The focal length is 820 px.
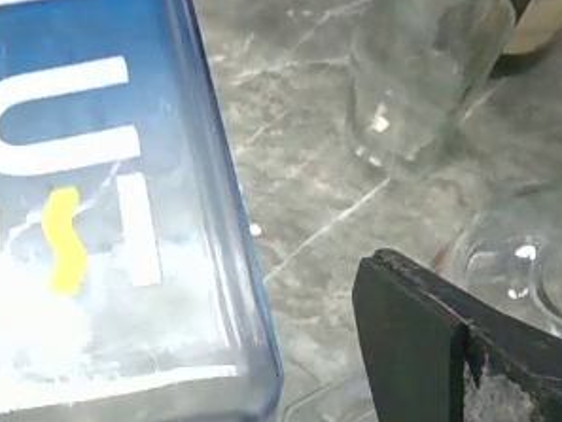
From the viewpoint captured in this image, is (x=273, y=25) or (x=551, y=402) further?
(x=273, y=25)

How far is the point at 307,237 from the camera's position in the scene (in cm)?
52.0

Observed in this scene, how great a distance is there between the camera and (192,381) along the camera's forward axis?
120mm

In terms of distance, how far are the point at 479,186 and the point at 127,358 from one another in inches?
16.74

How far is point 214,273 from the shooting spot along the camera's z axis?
127 mm

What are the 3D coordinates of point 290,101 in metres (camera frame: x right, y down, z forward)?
(0.004, -0.071, 0.534)

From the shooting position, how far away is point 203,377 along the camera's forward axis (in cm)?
12.0

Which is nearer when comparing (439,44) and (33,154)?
(33,154)

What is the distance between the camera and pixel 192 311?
4.89 inches

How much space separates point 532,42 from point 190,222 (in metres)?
0.375

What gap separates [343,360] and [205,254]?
0.392 metres

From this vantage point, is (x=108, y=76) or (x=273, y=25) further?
(x=273, y=25)

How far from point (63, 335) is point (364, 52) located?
25.5 centimetres

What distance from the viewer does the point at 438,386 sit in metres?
0.110

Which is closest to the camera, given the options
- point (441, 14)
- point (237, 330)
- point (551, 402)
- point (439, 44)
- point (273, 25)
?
point (551, 402)

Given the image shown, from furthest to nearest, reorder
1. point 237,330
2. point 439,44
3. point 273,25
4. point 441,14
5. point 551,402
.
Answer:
point 273,25, point 439,44, point 441,14, point 237,330, point 551,402

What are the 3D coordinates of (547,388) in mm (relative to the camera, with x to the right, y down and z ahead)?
(25, 17, 85)

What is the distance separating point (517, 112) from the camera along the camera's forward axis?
52.6cm

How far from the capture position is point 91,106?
0.456ft

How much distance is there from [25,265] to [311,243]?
1.307 ft

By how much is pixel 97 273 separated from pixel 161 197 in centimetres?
1.6

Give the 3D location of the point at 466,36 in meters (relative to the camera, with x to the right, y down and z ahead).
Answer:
(0.068, -0.065, 0.315)

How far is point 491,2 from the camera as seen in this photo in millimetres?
303
